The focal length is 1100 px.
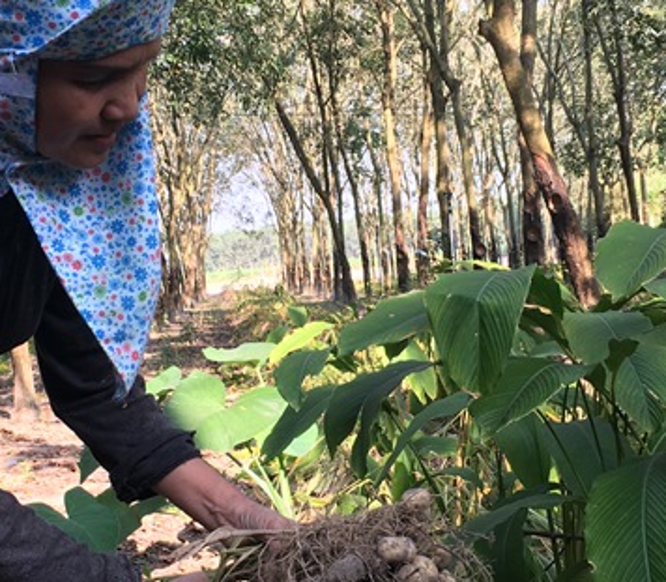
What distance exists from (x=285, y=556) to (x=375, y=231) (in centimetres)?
5262

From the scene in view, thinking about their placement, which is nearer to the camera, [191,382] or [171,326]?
[191,382]

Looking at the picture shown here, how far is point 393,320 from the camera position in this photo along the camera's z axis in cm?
224

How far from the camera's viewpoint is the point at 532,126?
8934mm

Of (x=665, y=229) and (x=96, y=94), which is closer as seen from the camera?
(x=96, y=94)

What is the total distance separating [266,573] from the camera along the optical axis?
1607mm

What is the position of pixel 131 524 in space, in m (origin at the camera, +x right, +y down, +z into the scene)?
(-0.54, 0.62, 2.89)

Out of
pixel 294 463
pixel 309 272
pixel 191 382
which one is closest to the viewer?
pixel 191 382

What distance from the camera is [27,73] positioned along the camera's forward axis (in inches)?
58.1

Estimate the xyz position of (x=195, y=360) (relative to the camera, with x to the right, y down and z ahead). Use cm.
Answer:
(-196, 99, 1559)

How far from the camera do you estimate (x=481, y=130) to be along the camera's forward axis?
39383mm

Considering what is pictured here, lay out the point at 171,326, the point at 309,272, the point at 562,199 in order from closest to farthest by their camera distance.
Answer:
the point at 562,199
the point at 171,326
the point at 309,272

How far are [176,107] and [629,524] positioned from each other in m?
19.9

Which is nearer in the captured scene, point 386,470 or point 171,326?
point 386,470

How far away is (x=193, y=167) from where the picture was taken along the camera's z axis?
118 feet

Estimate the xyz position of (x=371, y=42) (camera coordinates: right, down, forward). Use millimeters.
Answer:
(963, -6254, 28344)

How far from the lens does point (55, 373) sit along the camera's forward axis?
1.96 meters

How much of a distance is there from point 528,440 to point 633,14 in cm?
2026

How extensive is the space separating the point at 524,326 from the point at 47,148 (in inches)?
44.5

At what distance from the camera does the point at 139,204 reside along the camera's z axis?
1.73 metres

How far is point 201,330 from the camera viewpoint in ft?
77.6

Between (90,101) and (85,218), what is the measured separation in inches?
7.7

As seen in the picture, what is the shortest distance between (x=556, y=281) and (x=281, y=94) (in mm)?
25363
